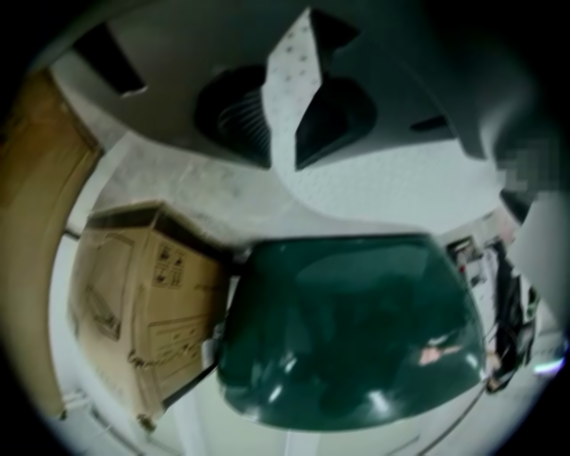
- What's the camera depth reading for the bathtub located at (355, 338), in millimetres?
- It's 240 mm away.
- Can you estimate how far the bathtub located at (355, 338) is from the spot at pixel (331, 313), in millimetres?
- roughly 87 mm
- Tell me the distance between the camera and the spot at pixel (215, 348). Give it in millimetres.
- Depth: 356 mm.
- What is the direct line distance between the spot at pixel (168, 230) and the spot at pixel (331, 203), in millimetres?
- approx 384 mm
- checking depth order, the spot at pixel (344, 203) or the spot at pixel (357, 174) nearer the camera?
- I'd say the spot at pixel (357, 174).
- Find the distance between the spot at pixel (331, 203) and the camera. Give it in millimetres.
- Approximately 253 mm.
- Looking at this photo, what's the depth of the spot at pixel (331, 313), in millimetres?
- Roughly 283 mm.
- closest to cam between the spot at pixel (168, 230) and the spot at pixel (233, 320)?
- It's the spot at pixel (168, 230).
